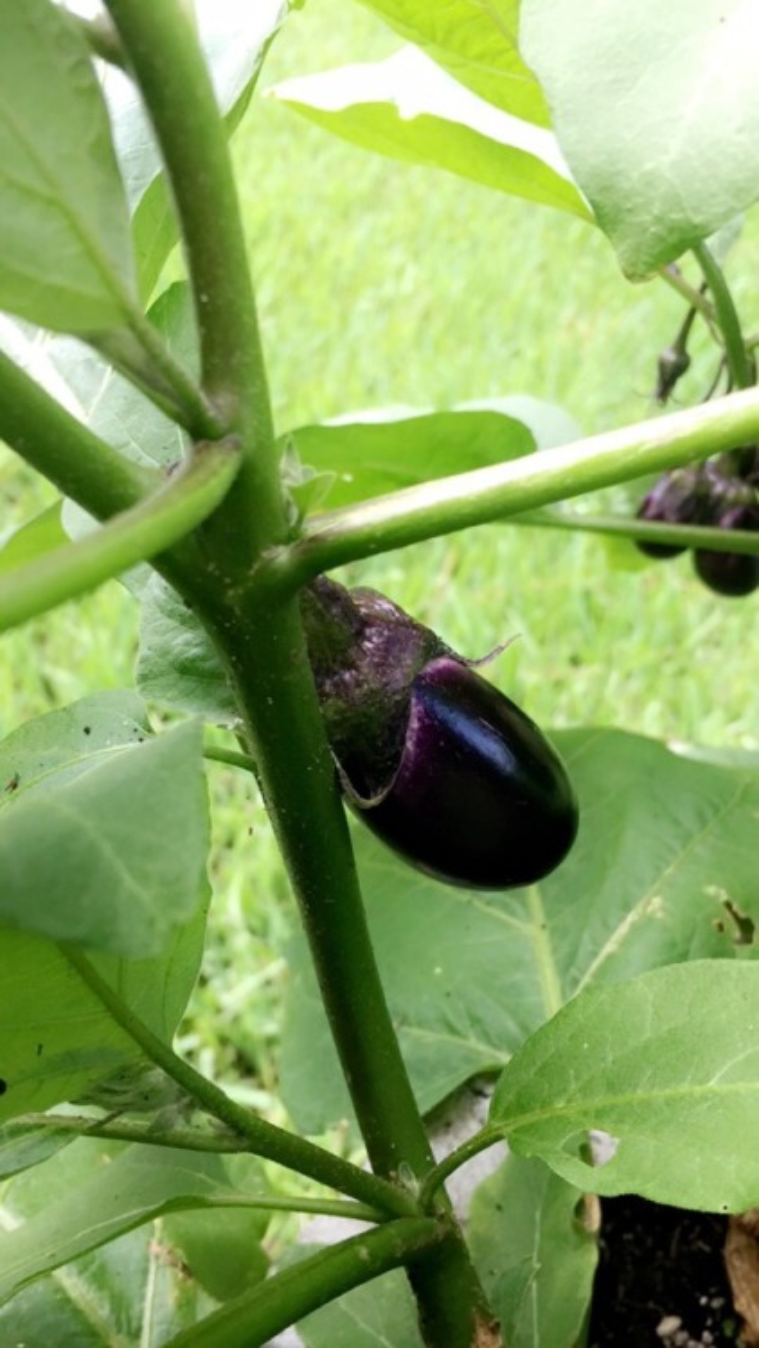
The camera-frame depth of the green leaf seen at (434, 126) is 70.2 cm.
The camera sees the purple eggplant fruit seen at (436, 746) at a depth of 57.4 cm.
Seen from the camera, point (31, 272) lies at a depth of 45.8 cm.
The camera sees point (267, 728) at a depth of 54.1 cm.
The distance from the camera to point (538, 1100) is 58.9 cm.
